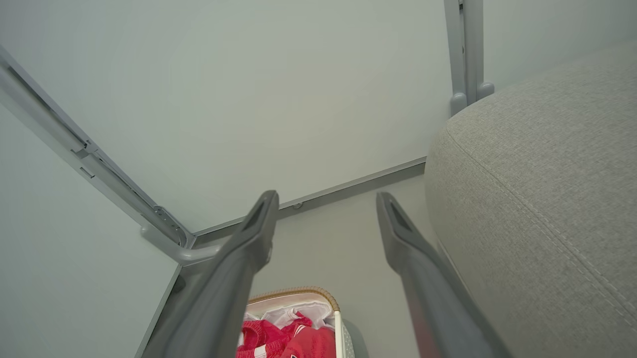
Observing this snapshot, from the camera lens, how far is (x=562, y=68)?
0.33 m

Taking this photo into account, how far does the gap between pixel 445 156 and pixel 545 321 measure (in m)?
0.22

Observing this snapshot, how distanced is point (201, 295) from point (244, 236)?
0.02 meters

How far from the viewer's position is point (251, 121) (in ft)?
2.14

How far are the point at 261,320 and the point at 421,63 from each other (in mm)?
676

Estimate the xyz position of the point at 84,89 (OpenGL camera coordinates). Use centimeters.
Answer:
(-58.1, 22.1, -57.9)

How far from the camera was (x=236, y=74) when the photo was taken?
582mm

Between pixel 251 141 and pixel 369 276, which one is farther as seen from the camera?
pixel 251 141

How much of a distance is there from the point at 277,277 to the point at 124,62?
0.67 meters

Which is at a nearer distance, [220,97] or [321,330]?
[321,330]

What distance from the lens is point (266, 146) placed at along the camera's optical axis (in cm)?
69.7

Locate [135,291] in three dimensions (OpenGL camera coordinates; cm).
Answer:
(-48.0, -30.0, -62.2)

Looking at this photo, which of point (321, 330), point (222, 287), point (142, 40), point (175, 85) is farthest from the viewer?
point (175, 85)

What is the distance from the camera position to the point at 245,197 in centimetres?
80.6

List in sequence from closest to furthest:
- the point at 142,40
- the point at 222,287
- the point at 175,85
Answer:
1. the point at 222,287
2. the point at 142,40
3. the point at 175,85

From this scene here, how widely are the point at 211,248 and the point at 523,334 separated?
0.76m

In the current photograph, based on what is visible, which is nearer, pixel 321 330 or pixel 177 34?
pixel 321 330

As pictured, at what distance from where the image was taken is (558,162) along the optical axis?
0.748ft

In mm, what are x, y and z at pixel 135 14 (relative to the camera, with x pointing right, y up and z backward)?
(-384, 345, -490)

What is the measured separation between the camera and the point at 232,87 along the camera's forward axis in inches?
23.63

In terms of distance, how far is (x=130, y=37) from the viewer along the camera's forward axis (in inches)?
20.35

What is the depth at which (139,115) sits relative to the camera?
2.071 ft

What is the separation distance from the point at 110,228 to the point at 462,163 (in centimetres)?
80.2
